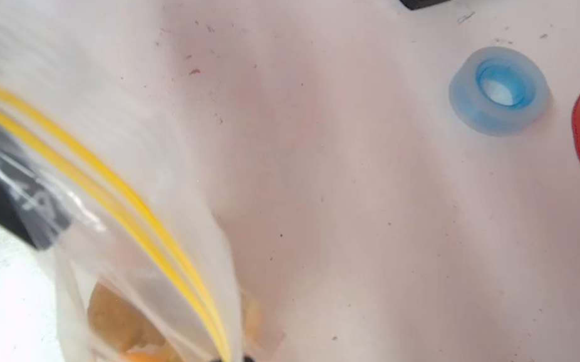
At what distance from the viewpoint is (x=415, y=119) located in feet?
0.928

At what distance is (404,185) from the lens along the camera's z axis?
0.267 meters

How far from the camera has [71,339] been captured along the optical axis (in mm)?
211

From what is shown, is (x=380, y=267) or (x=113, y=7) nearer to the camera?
(x=380, y=267)

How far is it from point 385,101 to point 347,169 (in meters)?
0.054

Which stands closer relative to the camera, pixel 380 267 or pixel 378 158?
pixel 380 267

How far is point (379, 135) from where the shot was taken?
276 millimetres

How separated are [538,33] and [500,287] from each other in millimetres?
175

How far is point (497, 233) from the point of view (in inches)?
10.41

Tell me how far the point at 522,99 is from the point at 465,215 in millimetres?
81

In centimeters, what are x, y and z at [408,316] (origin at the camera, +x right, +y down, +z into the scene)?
(6.2, 6.7, 24.3)

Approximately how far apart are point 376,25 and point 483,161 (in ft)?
0.368

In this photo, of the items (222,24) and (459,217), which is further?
(222,24)

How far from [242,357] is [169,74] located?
222 mm

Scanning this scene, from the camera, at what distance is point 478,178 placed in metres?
0.275

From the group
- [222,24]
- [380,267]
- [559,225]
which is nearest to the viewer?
[380,267]

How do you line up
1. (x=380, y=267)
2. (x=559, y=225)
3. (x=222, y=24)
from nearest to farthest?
(x=380, y=267)
(x=559, y=225)
(x=222, y=24)

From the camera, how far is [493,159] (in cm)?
28.0

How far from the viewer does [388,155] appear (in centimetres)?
27.3

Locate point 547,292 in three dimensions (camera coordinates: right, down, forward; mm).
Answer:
(139, 55, 257)

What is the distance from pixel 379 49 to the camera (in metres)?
0.298

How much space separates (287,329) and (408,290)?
0.230ft

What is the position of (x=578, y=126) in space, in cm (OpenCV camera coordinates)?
(17.8, -3.3, 28.6)
